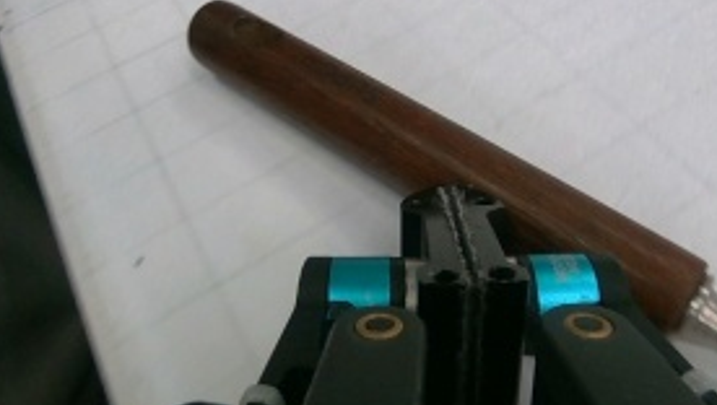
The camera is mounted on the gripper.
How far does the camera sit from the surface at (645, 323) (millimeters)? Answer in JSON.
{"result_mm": 70}
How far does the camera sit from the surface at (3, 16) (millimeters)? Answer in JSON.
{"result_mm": 186}
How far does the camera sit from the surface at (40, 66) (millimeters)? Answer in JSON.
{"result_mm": 169}
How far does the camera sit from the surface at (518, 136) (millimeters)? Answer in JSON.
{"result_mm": 126}
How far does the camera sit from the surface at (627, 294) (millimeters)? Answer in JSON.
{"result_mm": 72}
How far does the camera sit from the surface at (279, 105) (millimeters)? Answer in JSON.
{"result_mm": 138}
